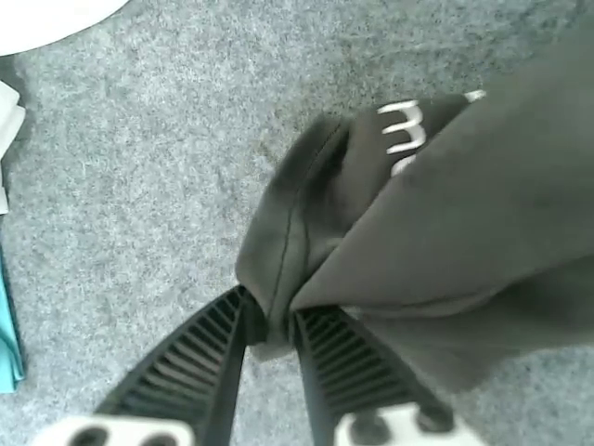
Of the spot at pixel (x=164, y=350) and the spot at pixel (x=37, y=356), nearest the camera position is the spot at pixel (x=164, y=350).
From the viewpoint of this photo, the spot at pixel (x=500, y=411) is 0.216 meters away.
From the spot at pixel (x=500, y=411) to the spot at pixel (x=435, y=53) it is 0.182 meters.
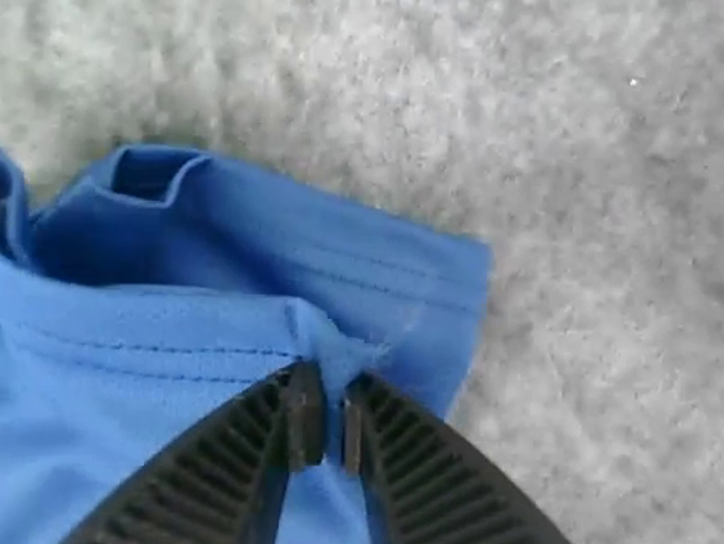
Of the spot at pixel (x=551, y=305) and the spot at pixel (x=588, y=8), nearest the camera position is the spot at pixel (x=588, y=8).
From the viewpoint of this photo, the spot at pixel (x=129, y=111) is 0.156 meters away.
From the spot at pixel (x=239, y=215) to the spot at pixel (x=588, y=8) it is 0.087 meters.
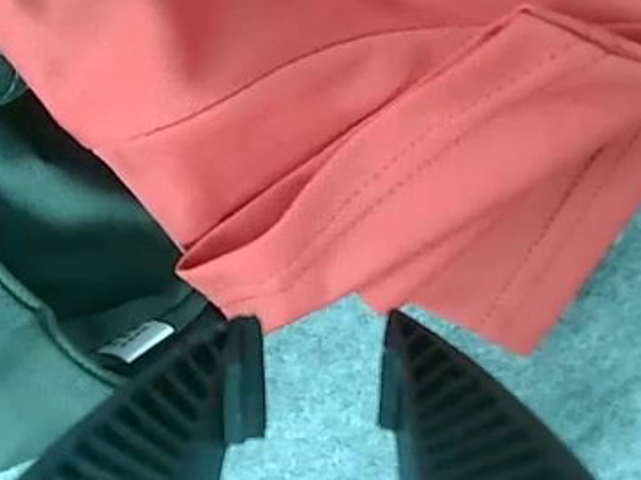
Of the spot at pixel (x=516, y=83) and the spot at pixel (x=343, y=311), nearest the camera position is the spot at pixel (x=516, y=83).
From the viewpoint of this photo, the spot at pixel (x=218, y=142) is 0.159 meters away.
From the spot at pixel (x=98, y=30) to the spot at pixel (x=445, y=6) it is 0.071 meters.
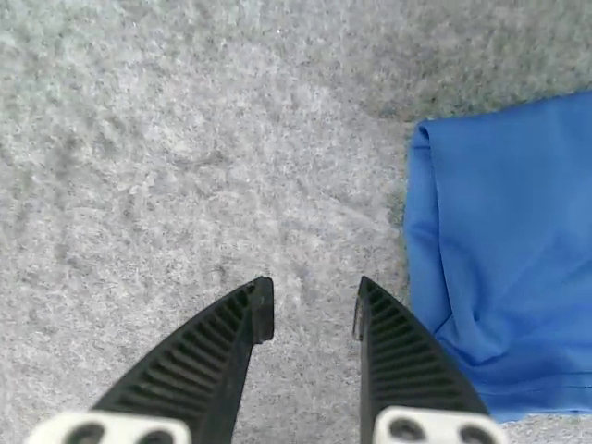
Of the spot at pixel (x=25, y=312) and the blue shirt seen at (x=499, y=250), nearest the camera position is the blue shirt seen at (x=499, y=250).
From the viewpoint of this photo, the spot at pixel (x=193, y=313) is 0.225 meters away.
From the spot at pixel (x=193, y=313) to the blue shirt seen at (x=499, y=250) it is 0.155 meters.
